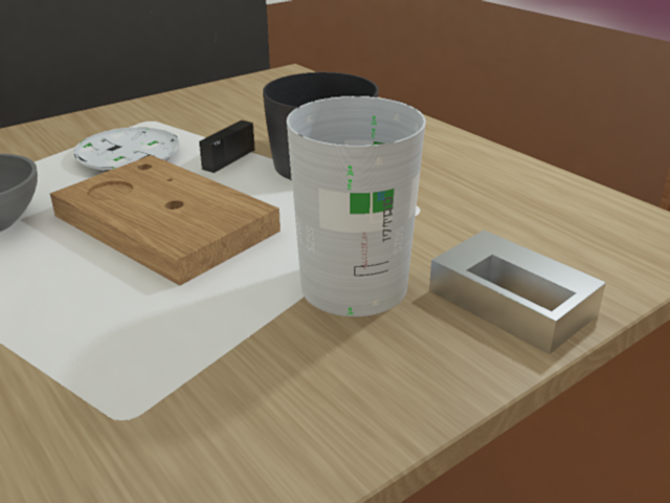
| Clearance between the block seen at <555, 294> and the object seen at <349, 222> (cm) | 1.9 |
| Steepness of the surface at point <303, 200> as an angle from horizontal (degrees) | 87 |
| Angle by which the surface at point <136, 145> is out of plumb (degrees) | 90 |
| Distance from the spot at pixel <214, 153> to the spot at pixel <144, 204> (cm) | 15.1 |
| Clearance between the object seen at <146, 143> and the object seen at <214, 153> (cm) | 4.5 |
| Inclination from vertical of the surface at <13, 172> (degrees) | 22 |
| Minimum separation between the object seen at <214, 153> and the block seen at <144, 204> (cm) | 4.9 |
